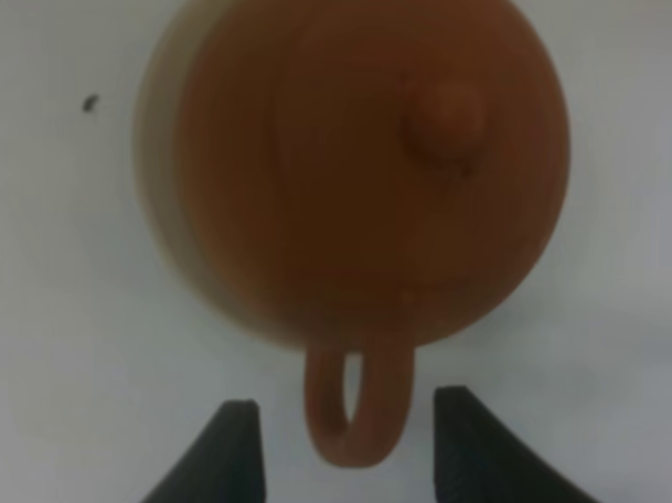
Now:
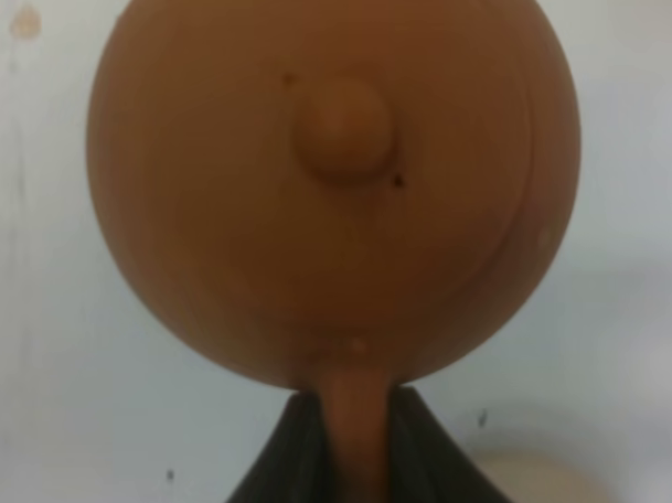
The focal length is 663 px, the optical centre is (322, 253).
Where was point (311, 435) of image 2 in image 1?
on the gripper
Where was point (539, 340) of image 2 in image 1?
out of view
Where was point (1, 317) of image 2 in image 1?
out of view
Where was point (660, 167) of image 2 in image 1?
out of view
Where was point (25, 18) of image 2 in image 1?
out of view
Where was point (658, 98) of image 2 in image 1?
out of view
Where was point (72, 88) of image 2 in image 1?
out of view
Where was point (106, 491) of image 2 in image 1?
out of view
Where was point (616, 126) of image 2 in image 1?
out of view
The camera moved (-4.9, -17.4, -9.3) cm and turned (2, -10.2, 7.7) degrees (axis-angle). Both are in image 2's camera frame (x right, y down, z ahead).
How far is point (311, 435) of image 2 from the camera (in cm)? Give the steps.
In image 1: it moves with the camera, so can't triangulate
Depth: about 9.8 cm
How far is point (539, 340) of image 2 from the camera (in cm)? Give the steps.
In image 1: out of view, so can't triangulate
Depth: about 28.1 cm
